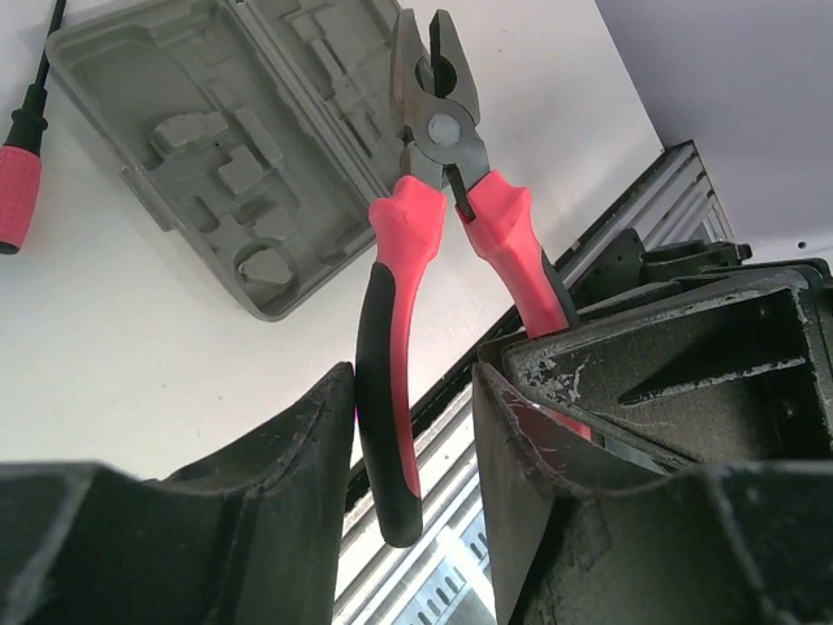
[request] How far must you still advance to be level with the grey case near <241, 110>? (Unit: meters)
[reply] 0.241
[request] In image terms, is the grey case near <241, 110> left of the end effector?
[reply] Yep
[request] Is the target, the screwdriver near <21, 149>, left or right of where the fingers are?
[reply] left
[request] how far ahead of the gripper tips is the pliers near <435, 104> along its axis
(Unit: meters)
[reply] 0.061
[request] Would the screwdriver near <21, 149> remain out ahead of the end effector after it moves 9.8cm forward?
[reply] Yep
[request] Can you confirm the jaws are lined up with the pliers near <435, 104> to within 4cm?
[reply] Nope
